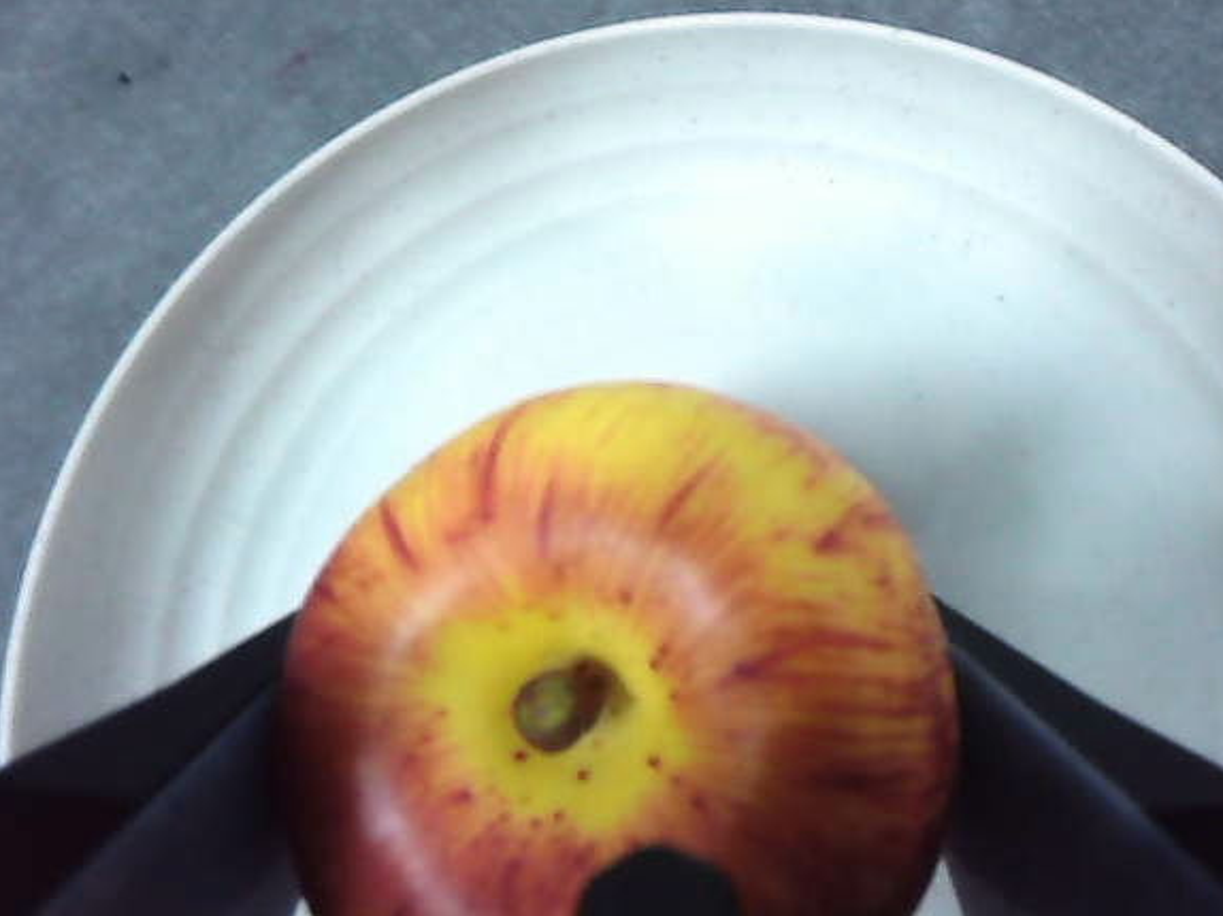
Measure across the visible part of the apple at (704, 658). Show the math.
Real span ≈ 6.4 cm
Endpoints: (288, 658), (947, 658)
Apparent span = 947 - 288 = 659 px
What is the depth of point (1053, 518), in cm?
15.6
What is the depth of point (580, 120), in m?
0.16
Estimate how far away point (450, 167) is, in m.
0.16
